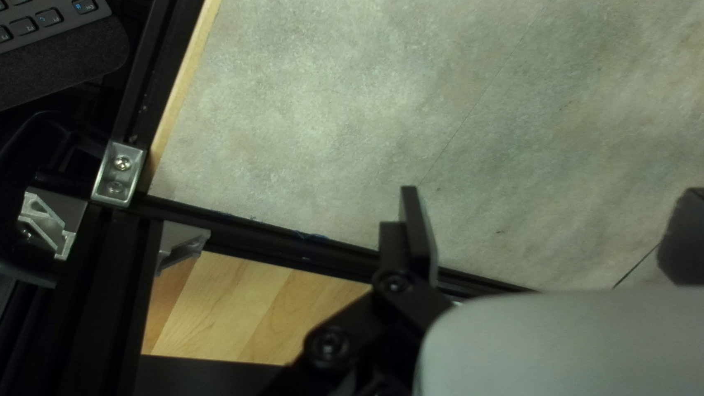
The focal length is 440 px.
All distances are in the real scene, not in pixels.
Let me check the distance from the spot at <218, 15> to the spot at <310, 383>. 19.4 centimeters
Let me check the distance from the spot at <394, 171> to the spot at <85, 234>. 19.0 centimeters
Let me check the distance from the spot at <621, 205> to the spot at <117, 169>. 40.9 centimeters
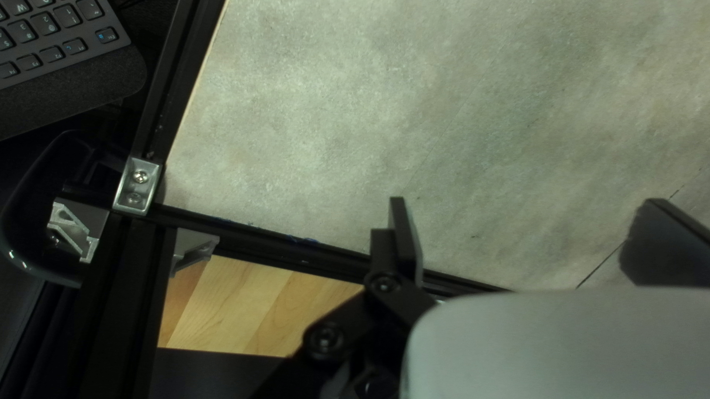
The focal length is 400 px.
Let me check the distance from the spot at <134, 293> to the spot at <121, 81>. 25.2 centimeters
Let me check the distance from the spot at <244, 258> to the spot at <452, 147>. 18.2 centimeters
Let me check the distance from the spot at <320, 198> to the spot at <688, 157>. 37.5 centimeters
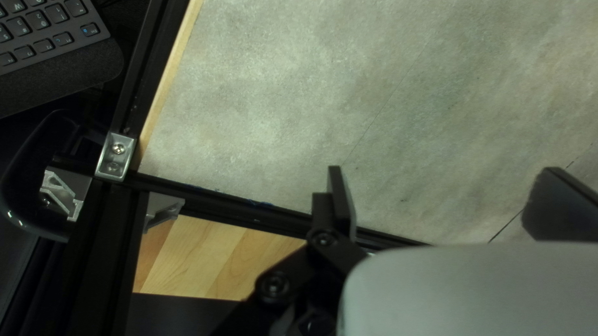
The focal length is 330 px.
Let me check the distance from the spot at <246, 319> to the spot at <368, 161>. 26.3 centimeters
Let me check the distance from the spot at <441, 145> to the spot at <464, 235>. 18.4 centimeters
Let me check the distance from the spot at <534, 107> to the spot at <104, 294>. 41.6 centimeters
